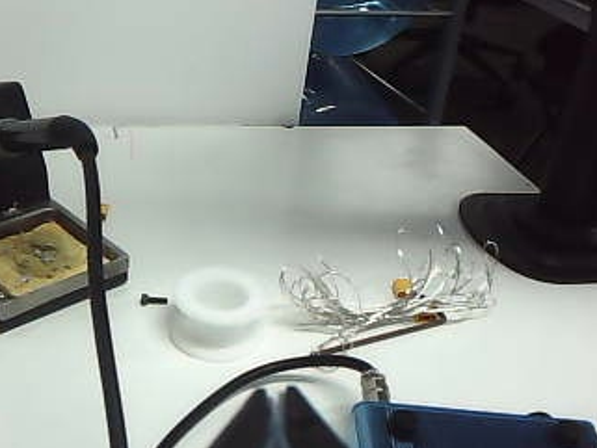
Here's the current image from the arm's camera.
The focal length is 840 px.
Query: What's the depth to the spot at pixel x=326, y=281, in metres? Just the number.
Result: 0.46
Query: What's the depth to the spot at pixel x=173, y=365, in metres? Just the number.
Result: 0.38
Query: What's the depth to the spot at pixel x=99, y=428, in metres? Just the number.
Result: 0.34
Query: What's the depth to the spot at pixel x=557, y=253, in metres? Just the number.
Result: 0.51
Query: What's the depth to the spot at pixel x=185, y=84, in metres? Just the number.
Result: 0.65
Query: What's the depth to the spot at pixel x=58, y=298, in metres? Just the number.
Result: 0.40
